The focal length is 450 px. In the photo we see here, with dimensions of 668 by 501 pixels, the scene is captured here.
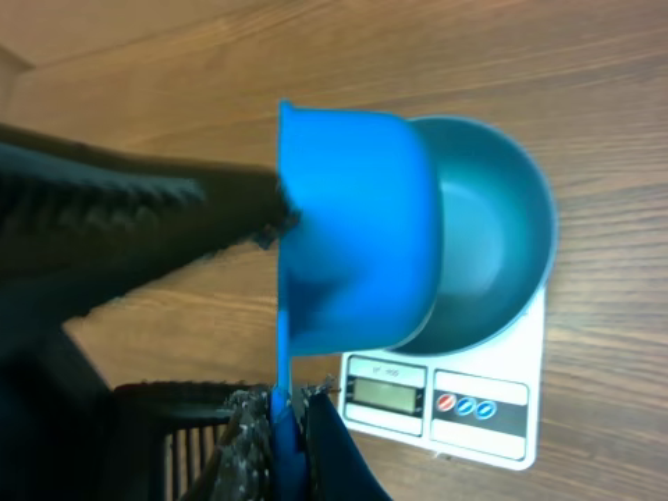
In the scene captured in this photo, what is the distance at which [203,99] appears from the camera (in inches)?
22.48

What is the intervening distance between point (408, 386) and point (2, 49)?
870mm

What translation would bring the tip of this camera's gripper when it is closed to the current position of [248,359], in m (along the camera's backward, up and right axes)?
(-0.359, -0.076, -0.080)

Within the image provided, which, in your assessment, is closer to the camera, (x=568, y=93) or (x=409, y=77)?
(x=568, y=93)

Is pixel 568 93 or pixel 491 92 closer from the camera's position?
pixel 568 93

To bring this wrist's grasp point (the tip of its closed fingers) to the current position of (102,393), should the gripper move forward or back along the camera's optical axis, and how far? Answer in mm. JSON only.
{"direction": "forward", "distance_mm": 52}

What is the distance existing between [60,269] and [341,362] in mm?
369

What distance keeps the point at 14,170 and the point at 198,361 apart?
42.6 centimetres

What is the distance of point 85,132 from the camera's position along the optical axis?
2.159 ft

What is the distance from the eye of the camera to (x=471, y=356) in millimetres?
355

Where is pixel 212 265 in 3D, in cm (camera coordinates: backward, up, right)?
(-50.1, -1.6, -13.8)

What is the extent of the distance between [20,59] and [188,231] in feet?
3.03

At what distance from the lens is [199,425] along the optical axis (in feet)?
0.48

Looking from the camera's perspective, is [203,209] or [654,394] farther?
[654,394]

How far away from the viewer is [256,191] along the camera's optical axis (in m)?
0.09

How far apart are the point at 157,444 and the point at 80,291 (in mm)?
97

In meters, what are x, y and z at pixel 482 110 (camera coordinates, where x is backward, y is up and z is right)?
(-0.421, 0.128, 0.134)

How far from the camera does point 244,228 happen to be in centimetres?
8.1

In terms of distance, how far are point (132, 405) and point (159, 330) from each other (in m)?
0.38

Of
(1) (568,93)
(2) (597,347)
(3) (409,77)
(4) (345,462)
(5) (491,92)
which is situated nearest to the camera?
(4) (345,462)

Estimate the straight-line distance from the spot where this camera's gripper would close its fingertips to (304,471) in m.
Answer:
0.02

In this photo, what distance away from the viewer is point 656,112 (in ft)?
1.20

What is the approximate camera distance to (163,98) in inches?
23.78

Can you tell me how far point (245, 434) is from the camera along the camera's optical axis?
0.07 meters

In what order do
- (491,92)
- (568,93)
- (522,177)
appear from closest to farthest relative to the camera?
(522,177), (568,93), (491,92)

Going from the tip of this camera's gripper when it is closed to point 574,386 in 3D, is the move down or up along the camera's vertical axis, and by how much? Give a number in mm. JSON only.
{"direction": "down", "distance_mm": 65}

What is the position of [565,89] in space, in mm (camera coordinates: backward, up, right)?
(-397, 137, 196)
